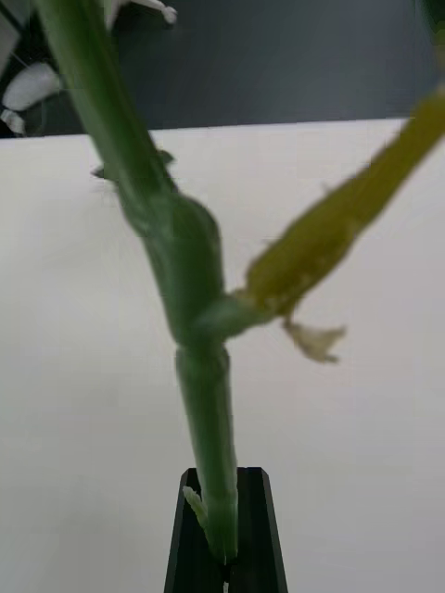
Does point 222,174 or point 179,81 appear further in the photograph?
point 179,81

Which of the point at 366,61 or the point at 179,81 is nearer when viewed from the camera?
the point at 366,61

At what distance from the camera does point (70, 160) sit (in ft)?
2.01

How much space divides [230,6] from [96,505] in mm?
2145

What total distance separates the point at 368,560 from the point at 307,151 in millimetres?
413

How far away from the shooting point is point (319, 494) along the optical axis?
31.8cm

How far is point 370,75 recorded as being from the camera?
1363 millimetres

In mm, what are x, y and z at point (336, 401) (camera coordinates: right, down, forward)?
(110, 96, 336)

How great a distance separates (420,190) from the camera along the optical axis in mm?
366

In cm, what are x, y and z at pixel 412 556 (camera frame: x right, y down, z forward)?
(15.1, 20.2, 28.1)

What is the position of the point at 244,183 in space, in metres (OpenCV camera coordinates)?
(0.033, -0.142, 0.455)

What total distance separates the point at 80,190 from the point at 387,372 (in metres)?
0.51

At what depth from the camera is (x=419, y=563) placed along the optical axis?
0.28 m

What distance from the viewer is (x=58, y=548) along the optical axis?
0.40 metres

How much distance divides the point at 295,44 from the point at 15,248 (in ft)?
5.03

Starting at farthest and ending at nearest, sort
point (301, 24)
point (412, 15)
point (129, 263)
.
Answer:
1. point (301, 24)
2. point (412, 15)
3. point (129, 263)

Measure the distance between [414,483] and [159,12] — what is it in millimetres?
2373

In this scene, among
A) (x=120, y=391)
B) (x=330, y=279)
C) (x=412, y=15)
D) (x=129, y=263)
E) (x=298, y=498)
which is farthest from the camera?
(x=412, y=15)

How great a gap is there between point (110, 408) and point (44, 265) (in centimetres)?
26.2

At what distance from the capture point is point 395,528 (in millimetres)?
290

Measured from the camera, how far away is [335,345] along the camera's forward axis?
352 mm

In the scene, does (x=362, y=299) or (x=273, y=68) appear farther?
(x=273, y=68)

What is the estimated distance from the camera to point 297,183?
0.43 m
